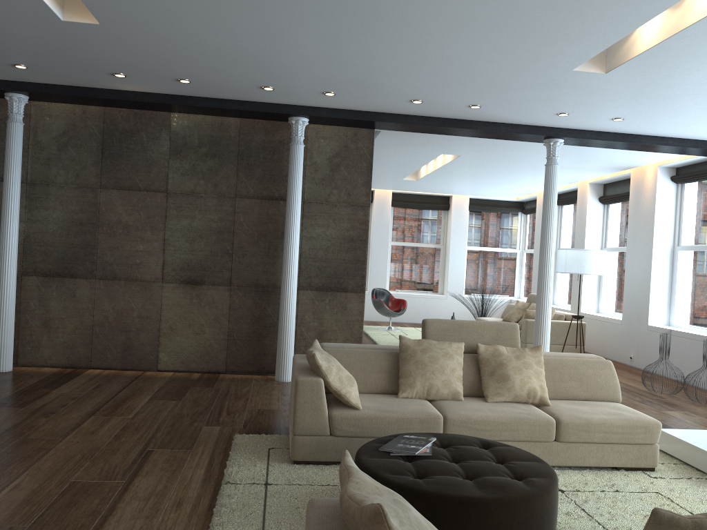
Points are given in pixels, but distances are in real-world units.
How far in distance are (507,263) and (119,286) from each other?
10.1 m

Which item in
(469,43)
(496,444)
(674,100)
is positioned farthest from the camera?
(674,100)

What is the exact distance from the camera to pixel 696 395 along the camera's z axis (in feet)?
24.0

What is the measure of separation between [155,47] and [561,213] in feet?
32.3

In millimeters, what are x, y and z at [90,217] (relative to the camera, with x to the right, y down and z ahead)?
(-2893, -528, 6742)

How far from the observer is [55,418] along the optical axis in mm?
4794

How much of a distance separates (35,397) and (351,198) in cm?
378

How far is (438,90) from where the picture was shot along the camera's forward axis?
568 centimetres

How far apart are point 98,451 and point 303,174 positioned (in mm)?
3877

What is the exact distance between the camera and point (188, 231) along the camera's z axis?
6.86 m

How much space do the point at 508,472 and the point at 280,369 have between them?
3.95 m

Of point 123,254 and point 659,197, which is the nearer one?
point 123,254

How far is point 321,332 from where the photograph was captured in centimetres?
705

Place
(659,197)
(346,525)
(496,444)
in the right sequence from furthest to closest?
(659,197), (496,444), (346,525)

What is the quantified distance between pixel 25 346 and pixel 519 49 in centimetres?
582

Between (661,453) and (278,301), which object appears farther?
(278,301)

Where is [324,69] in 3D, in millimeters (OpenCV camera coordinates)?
(-246, -1681, 5259)

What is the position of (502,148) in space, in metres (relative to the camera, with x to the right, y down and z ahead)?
(2.01, -1.57, 8.29)

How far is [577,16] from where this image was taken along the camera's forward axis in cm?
387

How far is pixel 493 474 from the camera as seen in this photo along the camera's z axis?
3.02 metres

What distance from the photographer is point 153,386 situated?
240 inches

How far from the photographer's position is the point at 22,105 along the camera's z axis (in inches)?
253

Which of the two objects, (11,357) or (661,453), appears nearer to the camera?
(661,453)
